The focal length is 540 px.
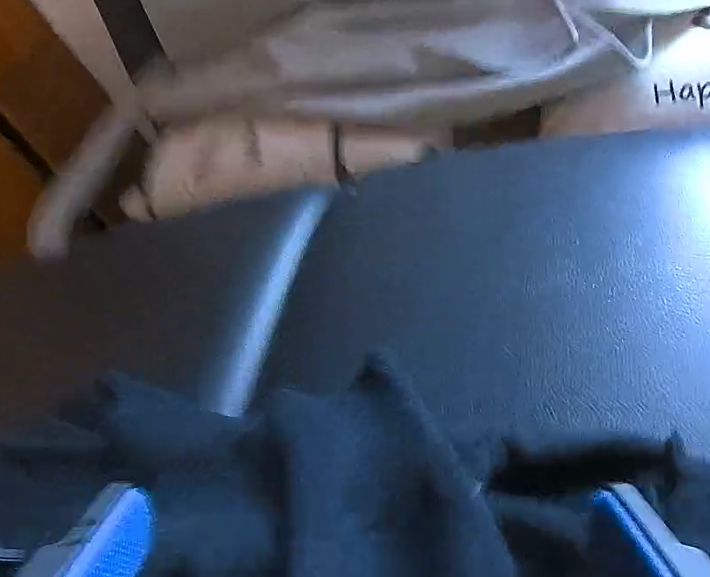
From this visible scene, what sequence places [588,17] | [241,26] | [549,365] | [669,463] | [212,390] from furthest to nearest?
[241,26], [588,17], [212,390], [549,365], [669,463]

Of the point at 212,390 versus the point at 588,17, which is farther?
the point at 588,17

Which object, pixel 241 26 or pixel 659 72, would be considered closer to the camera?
pixel 659 72

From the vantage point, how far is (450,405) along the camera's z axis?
227 millimetres

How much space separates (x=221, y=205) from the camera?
424 mm

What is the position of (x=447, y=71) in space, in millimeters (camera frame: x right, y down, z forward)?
(98, -236, 546)

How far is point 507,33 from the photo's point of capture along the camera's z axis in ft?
1.78

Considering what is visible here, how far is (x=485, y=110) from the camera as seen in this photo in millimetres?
530

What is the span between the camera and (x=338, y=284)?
304 millimetres

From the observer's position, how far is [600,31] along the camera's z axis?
17.82 inches

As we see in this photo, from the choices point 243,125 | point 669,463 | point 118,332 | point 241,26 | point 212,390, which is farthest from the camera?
point 241,26

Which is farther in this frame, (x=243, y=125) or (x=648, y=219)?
(x=243, y=125)

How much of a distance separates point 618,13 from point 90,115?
1.38 meters

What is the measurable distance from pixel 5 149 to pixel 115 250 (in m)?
0.98

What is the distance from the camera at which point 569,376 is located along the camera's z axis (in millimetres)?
210

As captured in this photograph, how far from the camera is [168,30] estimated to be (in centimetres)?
90.9

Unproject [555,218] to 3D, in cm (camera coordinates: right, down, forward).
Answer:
(10.3, -3.7, 26.5)

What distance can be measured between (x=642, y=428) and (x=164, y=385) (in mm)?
267

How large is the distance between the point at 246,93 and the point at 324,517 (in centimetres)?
63.8

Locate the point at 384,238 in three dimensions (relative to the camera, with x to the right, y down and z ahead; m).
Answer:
(0.017, -0.029, 0.311)

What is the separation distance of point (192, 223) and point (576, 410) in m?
0.33

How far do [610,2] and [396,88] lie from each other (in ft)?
0.86

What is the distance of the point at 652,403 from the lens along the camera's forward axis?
18.6 cm
